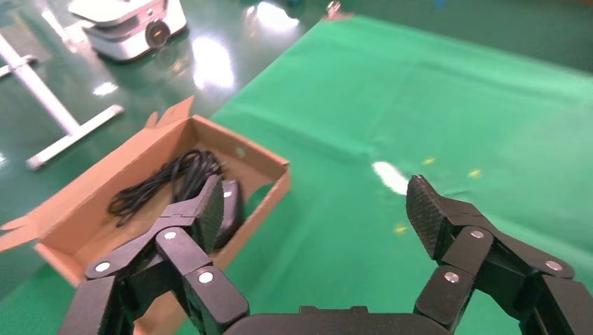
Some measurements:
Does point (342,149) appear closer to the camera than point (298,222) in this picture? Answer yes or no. No.
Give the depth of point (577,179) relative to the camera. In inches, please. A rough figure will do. It's about 16 inches away.
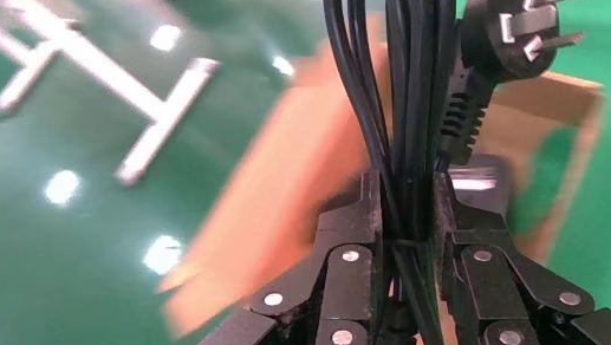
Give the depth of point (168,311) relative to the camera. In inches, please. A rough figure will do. It's about 19 inches away.
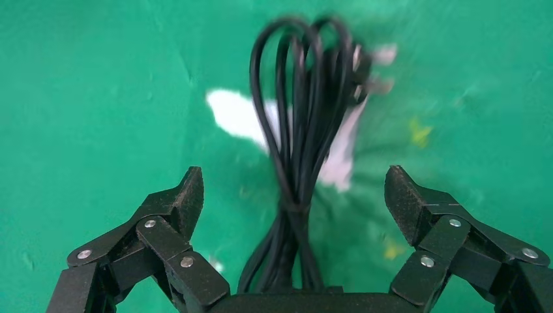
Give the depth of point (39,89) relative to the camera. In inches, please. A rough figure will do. It's about 10 inches away.
